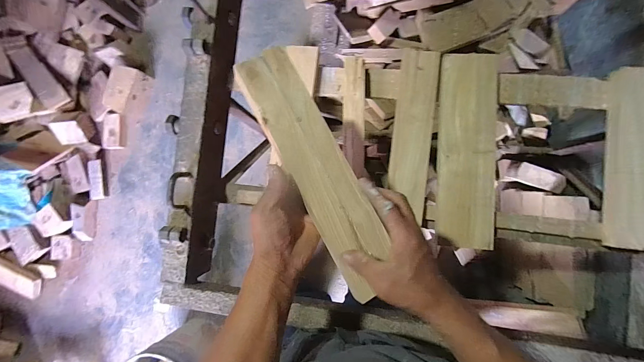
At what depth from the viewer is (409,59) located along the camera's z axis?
24.73 inches

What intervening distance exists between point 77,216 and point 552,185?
6.595ft

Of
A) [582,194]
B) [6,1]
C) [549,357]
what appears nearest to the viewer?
[549,357]

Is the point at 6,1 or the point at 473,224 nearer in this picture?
the point at 473,224

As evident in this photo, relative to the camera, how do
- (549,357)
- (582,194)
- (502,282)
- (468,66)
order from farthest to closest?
(502,282), (582,194), (468,66), (549,357)

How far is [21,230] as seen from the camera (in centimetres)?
148.1

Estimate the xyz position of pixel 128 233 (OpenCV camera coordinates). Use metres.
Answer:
(-0.946, 0.257, 1.455)

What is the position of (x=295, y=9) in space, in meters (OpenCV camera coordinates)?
(-0.126, -0.802, 1.387)

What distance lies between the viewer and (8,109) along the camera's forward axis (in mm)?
1469

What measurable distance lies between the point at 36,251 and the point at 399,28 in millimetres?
2019

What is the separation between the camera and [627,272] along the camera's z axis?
745 mm

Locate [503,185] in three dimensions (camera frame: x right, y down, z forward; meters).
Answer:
(0.732, 0.018, 1.195)

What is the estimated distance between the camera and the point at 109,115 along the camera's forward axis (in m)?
1.479

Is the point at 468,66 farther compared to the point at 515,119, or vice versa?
the point at 515,119

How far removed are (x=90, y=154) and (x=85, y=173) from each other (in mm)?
102

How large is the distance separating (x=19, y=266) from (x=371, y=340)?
6.445 feet

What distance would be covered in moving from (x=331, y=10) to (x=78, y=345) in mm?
2051

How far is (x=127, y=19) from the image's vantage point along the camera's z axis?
149.6cm

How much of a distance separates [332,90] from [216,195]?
1.212 ft

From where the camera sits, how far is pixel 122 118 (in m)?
1.454

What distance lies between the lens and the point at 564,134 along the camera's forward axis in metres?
1.046

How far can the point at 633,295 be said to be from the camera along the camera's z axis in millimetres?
731
